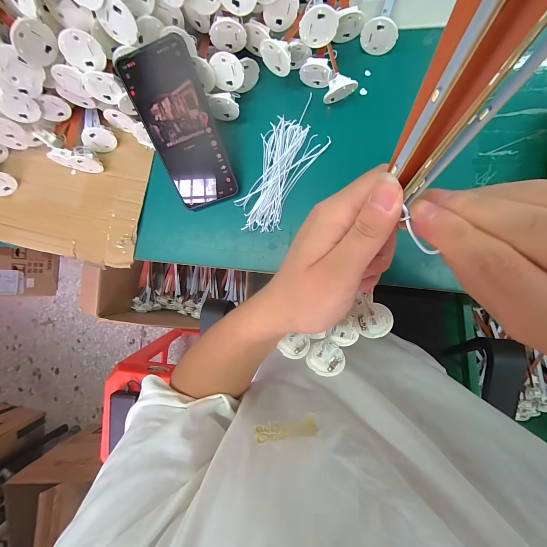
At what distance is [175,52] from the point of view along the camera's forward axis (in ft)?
0.843

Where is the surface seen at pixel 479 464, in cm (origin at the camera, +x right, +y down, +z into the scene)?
(14.8, 13.7, 18.3)

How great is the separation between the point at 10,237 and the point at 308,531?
525 mm

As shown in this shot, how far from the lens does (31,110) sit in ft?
1.040

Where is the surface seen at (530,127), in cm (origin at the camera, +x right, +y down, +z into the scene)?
(28.2, -16.0, 28.0)

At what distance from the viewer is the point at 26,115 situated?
12.51 inches

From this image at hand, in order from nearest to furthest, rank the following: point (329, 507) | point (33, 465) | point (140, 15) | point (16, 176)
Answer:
point (329, 507), point (140, 15), point (16, 176), point (33, 465)

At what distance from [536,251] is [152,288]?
107.7 centimetres

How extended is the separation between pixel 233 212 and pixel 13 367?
1.538 meters

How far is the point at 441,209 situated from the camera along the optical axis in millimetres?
124

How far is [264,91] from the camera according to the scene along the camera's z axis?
1.057 feet

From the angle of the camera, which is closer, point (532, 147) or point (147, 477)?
point (147, 477)

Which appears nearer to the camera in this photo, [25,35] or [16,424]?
[25,35]

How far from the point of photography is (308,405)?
0.253m

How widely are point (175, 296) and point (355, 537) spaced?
3.159 feet

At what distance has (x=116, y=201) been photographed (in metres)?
0.355

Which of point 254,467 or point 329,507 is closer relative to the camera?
point 329,507

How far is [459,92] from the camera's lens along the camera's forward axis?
93 mm

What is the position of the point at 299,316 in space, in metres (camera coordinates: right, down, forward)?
(0.016, 0.026, 0.155)

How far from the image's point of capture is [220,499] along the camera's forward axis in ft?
0.531

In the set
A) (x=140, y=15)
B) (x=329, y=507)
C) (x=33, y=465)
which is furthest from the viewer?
(x=33, y=465)

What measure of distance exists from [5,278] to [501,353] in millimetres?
1538
